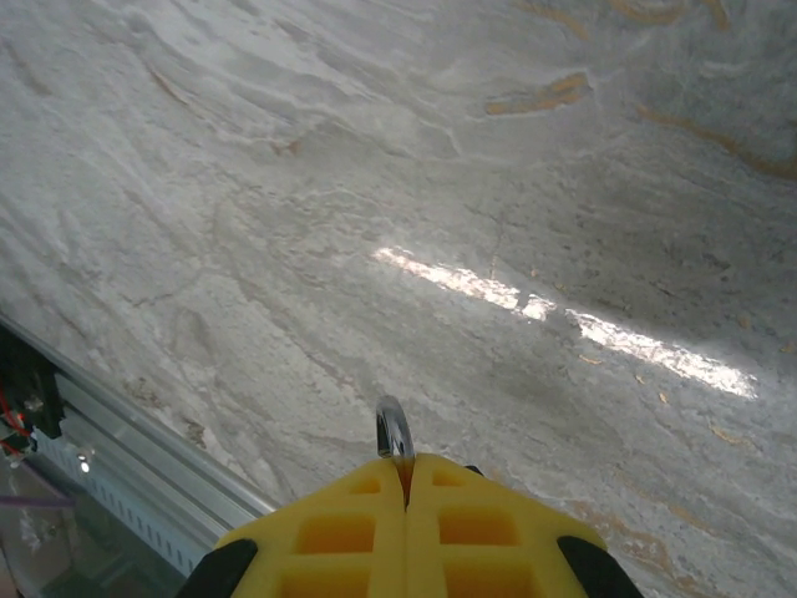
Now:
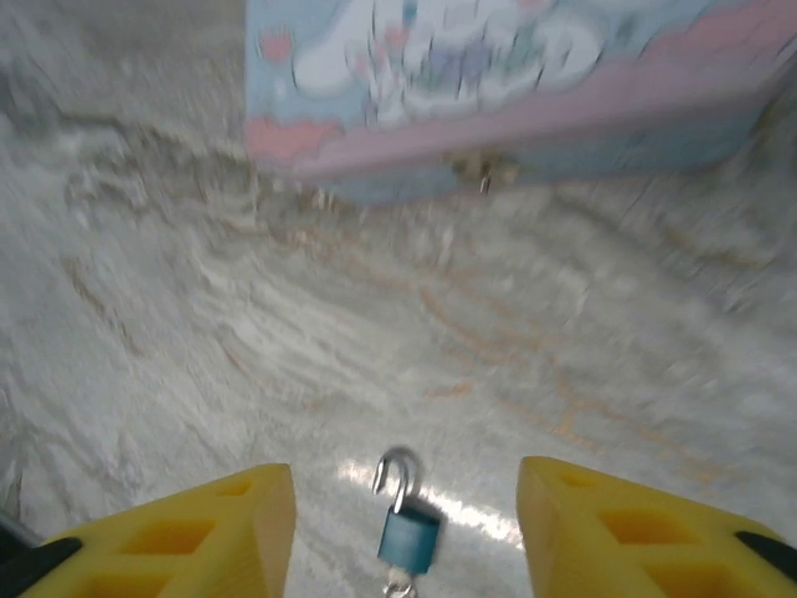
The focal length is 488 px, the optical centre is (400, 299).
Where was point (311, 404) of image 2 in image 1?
[288, 146]
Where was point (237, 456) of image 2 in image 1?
[198, 236]
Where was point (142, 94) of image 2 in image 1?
out of view
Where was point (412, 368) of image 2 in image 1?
[462, 56]
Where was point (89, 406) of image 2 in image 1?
[14, 176]
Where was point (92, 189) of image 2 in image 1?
out of view
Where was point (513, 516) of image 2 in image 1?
[642, 328]
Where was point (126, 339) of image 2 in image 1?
[20, 69]
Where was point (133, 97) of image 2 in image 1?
out of view
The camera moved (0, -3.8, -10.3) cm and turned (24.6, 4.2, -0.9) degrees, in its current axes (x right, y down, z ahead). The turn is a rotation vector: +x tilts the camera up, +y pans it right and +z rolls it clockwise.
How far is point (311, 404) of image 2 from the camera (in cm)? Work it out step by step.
In image 1: (288, 146)
Lens distortion: small
Corrected for the turn = (288, 146) rotated by (-24.6, -4.2, 0.9) degrees = (255, 358)
Parallax in x = 255 - 311 = -56 px
Pixels from centre = 255 - 400 = -145 px
Depth = (focal length · move right - pixels from centre · move ahead) / parallax = (488 · 0 - (-145) · (-10.3)) / (-56) = (0 - 1493.5) / (-56) = -1493.5 / (-56) = 26.7 cm
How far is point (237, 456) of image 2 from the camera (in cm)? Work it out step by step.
In image 1: (198, 236)
Lens distortion: small
Corrected for the turn = (198, 236) rotated by (-24.6, -4.2, 0.9) degrees = (145, 448)
Parallax in x = 145 - 237 = -92 px
Pixels from centre = 145 - 400 = -255 px
Depth = (focal length · move right - pixels from centre · move ahead) / parallax = (488 · 0 - (-255) · (-10.3)) / (-92) = (0 - 2626.5) / (-92) = -2626.5 / (-92) = 28.5 cm
